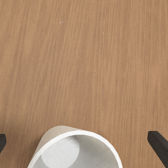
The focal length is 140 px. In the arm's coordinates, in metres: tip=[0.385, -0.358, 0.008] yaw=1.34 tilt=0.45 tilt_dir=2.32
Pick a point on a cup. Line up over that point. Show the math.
Cup: at (74, 150)
Spot straight below the gripper: (72, 132)
Error right in the picture: about 0.016 m
Error up in the picture: about -0.035 m
Picture right, in the arm's axes = (cos(yaw), sin(yaw)) = (cos(1.34), sin(1.34)) = (0.229, 0.973)
Picture up, in the arm's axes = (-sin(yaw), cos(yaw)) = (-0.973, 0.229)
Move = error right * picture right + error up * picture up = 0.016 * (0.229, 0.973) + (-0.035) * (-0.973, 0.229) = (0.038, 0.008) m
Goal = tip + move = (0.385, -0.358) + (0.038, 0.008) = (0.423, -0.350) m
Length of the move = sqrt(0.038^2 + 0.008^2) = 0.039 m
Lined up before moving (within 0.02 m)? 0.039 >= 0.02, so no
